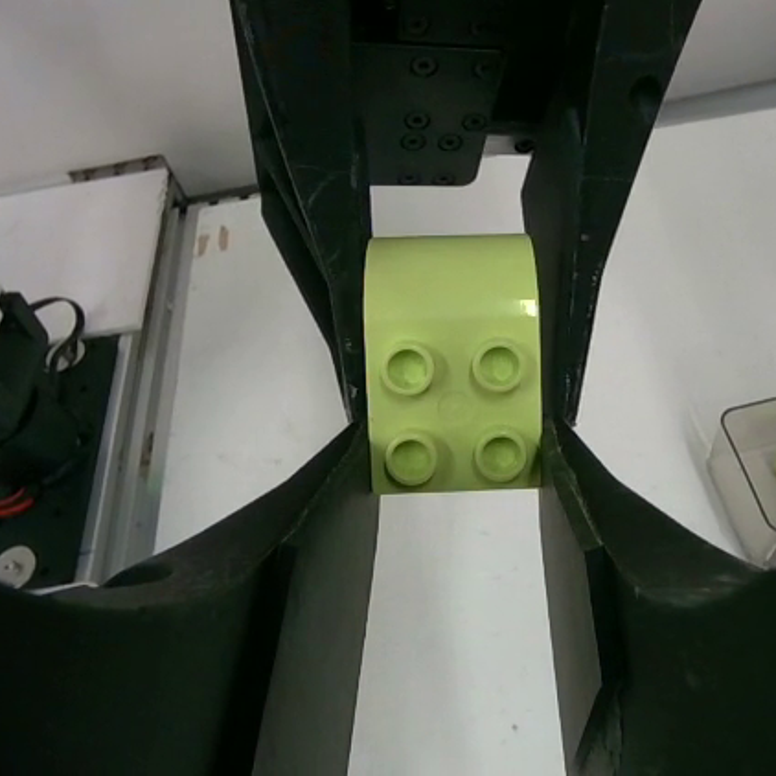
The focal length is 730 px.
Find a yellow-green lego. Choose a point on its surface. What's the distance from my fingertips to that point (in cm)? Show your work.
Where the fingertips would meet: pixel (461, 434), depth ≈ 14.9 cm
Yellow-green lego: pixel (453, 326), depth ≈ 13.4 cm
Forward = object depth - fingertip depth = 13.4 - 14.9 = -1.5 cm
Right of the fingertips ≈ -0.1 cm
Down from the fingertips ≈ -2.2 cm
Distance = √(forward² + right² + down²) = √((-1.5)² + (-0.1)² + (-2.2)²) = 2.7 cm
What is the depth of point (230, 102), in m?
0.675
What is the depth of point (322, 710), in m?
0.092
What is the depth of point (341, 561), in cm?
10.3
